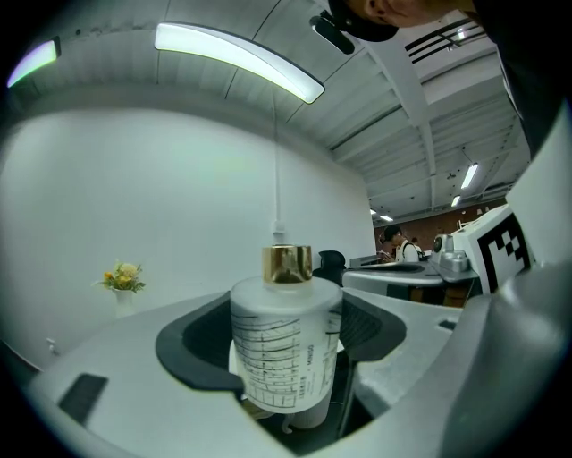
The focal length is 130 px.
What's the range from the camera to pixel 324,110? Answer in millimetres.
The depth is 1246 millimetres.
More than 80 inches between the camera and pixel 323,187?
No.
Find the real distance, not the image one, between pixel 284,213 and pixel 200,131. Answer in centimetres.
Around 95.8 centimetres, point to point.
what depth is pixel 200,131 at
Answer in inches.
I'd estimate 31.9 inches.
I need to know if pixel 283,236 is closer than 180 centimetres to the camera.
Yes.
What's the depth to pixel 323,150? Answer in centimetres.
The camera is 178.1 centimetres from pixel 323,150.
